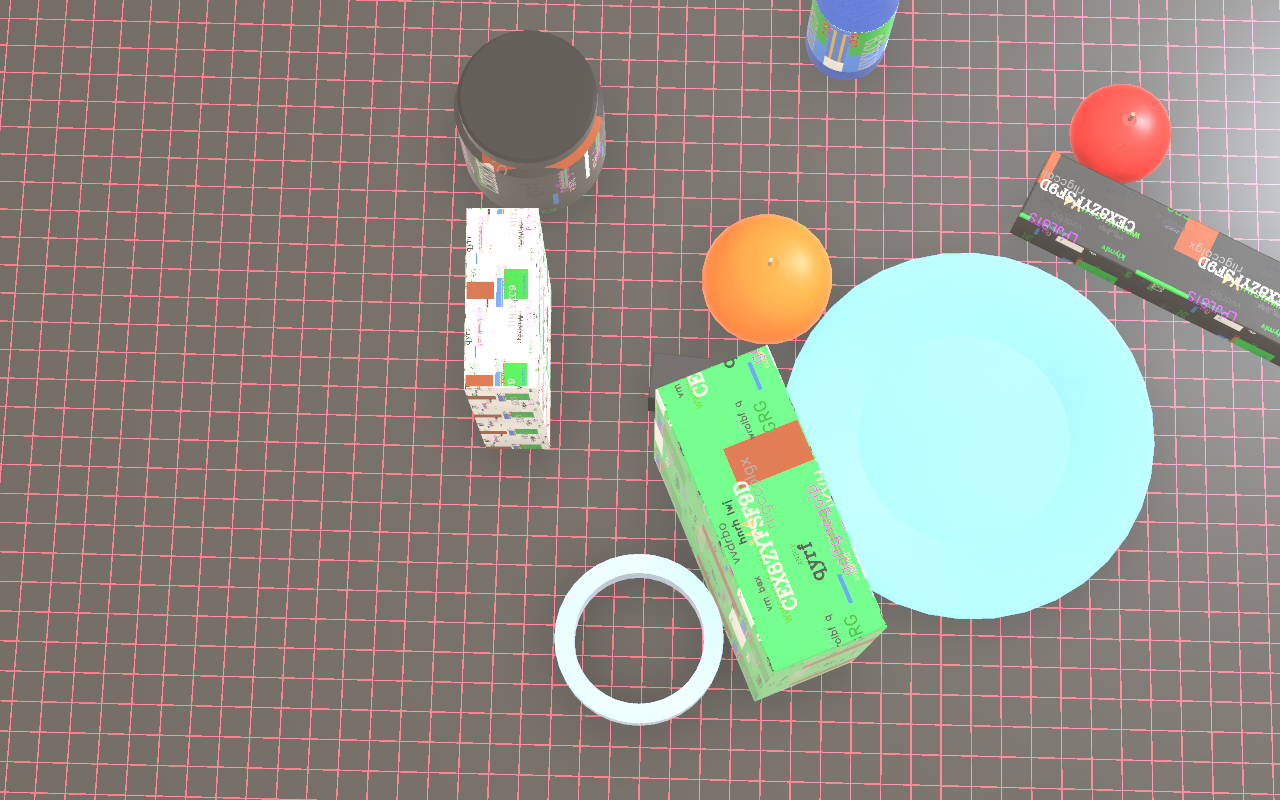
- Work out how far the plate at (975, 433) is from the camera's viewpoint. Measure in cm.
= 139
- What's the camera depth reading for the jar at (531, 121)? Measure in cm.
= 133
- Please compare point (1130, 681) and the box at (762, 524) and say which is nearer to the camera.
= box at (762, 524)
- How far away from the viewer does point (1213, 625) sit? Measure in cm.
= 138
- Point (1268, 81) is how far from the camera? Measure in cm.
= 144
